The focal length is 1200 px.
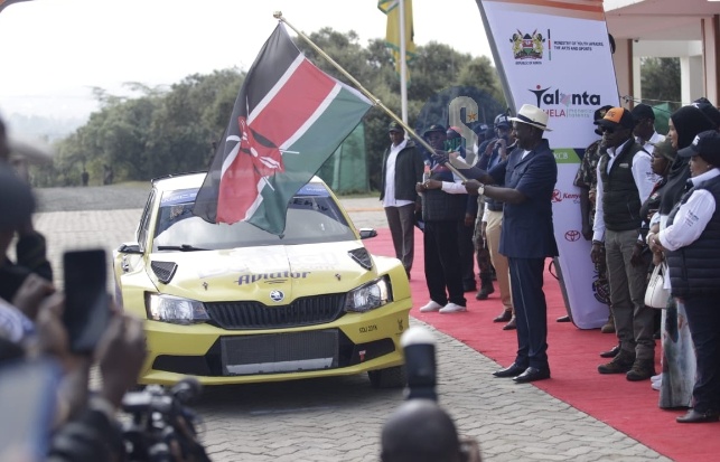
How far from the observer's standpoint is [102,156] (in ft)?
206

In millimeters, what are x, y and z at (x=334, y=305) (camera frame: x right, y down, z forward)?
(-181, 526, 8414)

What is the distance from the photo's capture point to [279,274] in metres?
8.48

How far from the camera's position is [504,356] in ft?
34.1

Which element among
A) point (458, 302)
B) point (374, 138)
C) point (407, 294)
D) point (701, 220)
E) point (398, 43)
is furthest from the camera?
point (374, 138)

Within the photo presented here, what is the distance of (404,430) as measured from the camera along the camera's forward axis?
2.14 m

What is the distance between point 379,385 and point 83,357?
22.7ft

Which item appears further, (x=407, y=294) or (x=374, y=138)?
(x=374, y=138)

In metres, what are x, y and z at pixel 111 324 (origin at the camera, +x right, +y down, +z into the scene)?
(-0.48, 0.18, 2.30)

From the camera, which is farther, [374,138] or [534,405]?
[374,138]

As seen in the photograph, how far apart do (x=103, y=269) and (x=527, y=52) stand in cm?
901

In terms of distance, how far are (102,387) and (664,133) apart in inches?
515

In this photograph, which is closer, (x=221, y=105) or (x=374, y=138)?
(x=374, y=138)

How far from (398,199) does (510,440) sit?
25.8 ft

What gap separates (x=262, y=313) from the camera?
8242 millimetres

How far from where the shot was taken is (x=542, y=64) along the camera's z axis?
36.2 ft

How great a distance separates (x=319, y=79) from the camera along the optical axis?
912cm

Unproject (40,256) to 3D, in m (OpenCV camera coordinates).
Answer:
(-0.96, 0.08, 3.62)

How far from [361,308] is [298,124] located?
4.97ft

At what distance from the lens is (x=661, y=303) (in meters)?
8.00

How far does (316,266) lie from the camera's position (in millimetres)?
8656

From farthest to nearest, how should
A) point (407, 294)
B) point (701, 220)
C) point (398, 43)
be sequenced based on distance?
point (398, 43) → point (407, 294) → point (701, 220)

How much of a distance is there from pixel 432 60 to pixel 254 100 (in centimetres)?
4729
